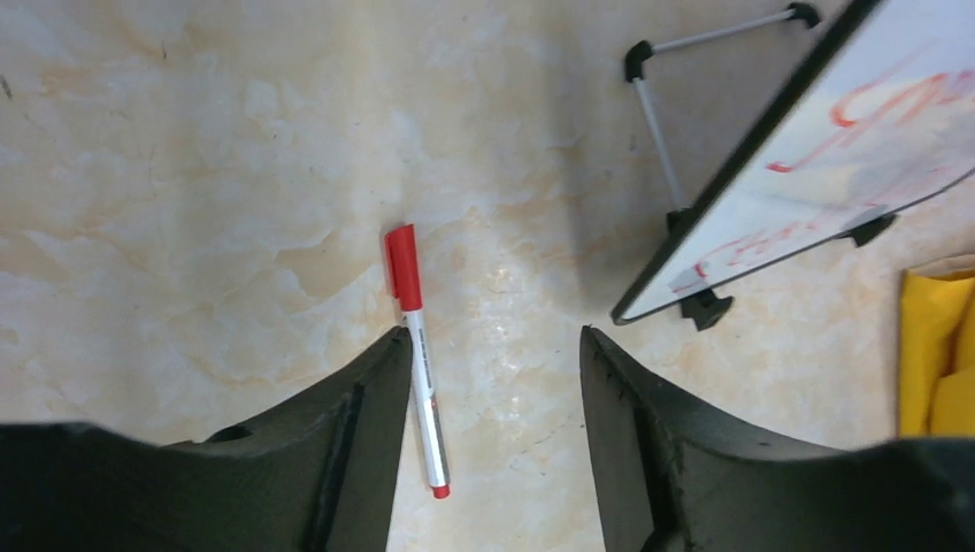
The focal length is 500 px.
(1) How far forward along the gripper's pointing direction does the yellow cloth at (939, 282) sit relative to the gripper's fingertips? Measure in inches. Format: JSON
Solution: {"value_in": 6.2}
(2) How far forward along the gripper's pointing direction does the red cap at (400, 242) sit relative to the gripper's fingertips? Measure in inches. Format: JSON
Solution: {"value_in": 3.4}
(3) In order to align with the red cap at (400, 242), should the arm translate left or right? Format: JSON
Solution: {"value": "left"}
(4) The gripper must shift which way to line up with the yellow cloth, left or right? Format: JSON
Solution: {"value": "right"}
